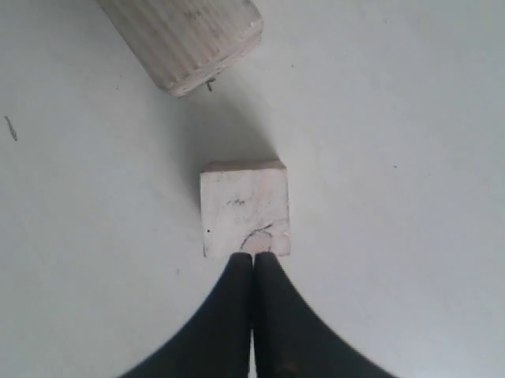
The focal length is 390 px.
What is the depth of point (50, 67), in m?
0.20
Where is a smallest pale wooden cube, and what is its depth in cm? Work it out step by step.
Location: (245, 194)
Edges: (201, 211), (288, 207)
Size in pixels = √((288 - 201)² + (211 - 207)²) = 87 px
True size ≈ 3.8 cm
Depth = focal length · true size / size in pixels = 390 · 3.8 / 87 = 17.0 cm
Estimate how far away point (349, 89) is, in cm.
20.0
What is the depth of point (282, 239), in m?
0.17
